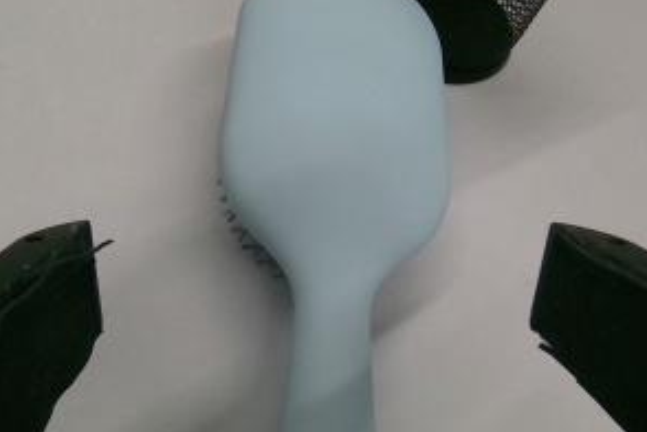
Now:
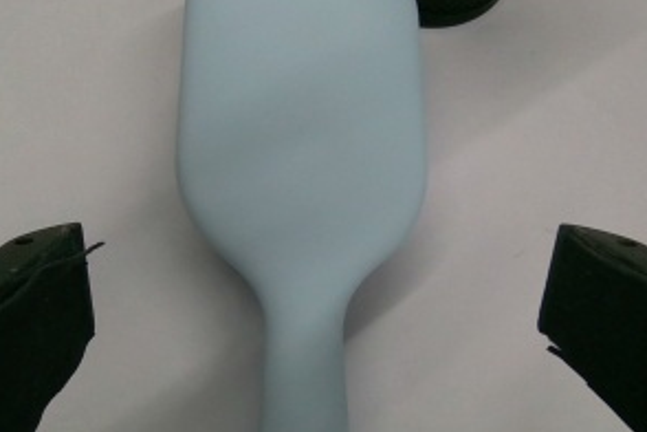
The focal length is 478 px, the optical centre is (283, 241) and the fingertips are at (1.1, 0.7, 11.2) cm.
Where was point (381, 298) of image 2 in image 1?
[402, 309]
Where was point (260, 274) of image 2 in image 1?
[295, 255]
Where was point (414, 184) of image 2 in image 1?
[443, 187]
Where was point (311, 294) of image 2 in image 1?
[345, 278]
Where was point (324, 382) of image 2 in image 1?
[355, 365]
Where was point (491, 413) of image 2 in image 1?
[505, 431]
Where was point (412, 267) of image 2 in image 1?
[431, 286]
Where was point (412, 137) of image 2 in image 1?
[441, 146]
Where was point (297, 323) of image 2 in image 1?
[328, 305]
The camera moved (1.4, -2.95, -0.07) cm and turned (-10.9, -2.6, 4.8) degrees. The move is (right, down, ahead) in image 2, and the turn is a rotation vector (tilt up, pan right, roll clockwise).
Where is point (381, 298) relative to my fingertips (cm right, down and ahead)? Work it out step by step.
Match in image 1: (402, 309)
Lens distortion: small
Corrected for the turn = (402, 309) rotated by (10.9, 2.6, -4.8) degrees = (426, 207)
Disparity in y = 207 − 298 = -91 px
Pixels from centre = 207 − 241 = -34 px
Depth = (focal length × move down − pixels from centre × move ahead) / disparity = (478 × (-2.95) − (-34) × (-0.07)) / (-91) = (-1410.1 − 2.38) / (-91) = -1412.48 / (-91) = 15.5 cm
Right of the camera = (x − centre x) × depth / focal length = (381 − 283) × 15.5 / 478 = 3.2 cm
Down from the camera = (y − centre y) × depth / focal length = (298 − 241) × 15.5 / 478 = 1.8 cm
From the fingertips = (right, down, depth) − fingertips = (3.2, 1.8, 15.5) − (1.1, 0.7, 11.2) = (2.1, 1.1, 4.3) cm
Between the fingers? no
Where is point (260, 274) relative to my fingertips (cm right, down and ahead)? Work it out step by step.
Match in image 1: (295, 255)
Lens distortion: small
Corrected for the turn = (295, 255) rotated by (10.9, 2.6, -4.8) degrees = (314, 161)
Disparity in y = 161 − 274 = -113 px
Pixels from centre = 161 − 241 = -80 px
Depth = (focal length × move down − pixels from centre × move ahead) / disparity = (478 × (-2.95) − (-80) × (-0.07)) / (-113) = (-1410.1 − 5.6) / (-113) = -1415.7 / (-113) = 12.5 cm
Right of the camera = (x − centre x) × depth / focal length = (260 − 283) × 12.5 / 478 = -0.6 cm
Down from the camera = (y − centre y) × depth / focal length = (274 − 241) × 12.5 / 478 = 0.9 cm
From the fingertips = (right, down, depth) − fingertips = (-0.6, 0.9, 12.5) − (1.1, 0.7, 11.2) = (-1.7, 0.2, 1.3) cm
Between the fingers? maybe
